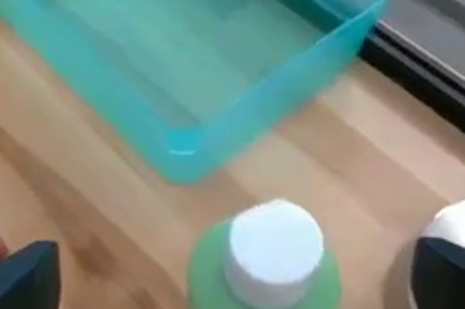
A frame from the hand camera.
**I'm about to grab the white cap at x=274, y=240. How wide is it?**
26 millimeters.

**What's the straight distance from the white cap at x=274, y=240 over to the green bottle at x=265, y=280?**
12 millimeters.

